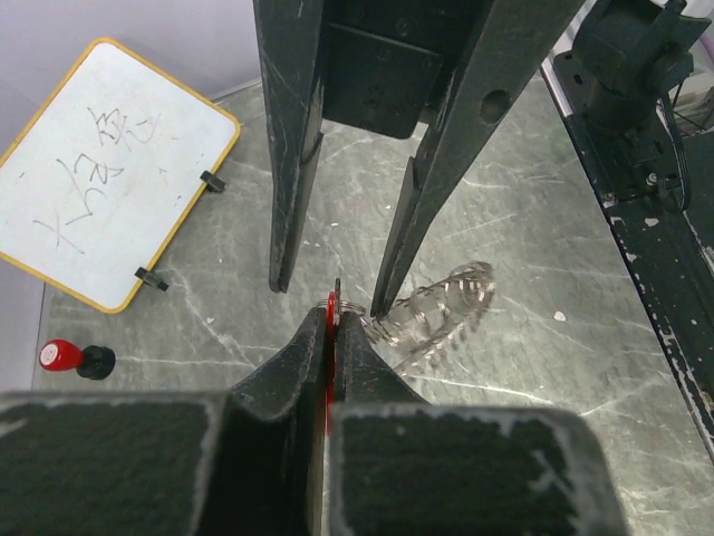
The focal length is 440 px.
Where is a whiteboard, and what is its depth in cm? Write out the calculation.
Pixel: (100, 175)
Edges: (36, 274), (167, 75)
Apparent size = √((167 − 36)² + (274 − 75)²) = 238 px
True size ≈ 29.7 cm
Distance from the camera = focal length × true size ÷ apparent size = 440 × 29.7 ÷ 238 = 54.9 cm
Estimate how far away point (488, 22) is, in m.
0.108
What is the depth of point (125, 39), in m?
0.604
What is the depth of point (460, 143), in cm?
12.9
